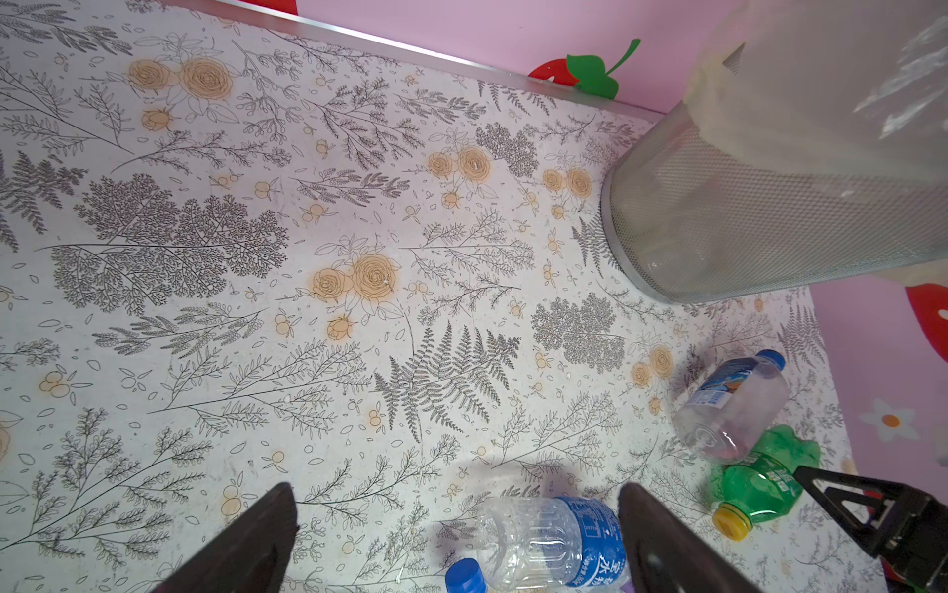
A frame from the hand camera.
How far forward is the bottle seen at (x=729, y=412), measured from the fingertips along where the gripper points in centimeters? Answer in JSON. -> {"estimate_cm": 21.4}
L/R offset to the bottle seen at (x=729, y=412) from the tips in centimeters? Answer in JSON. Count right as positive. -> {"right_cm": 29.4}
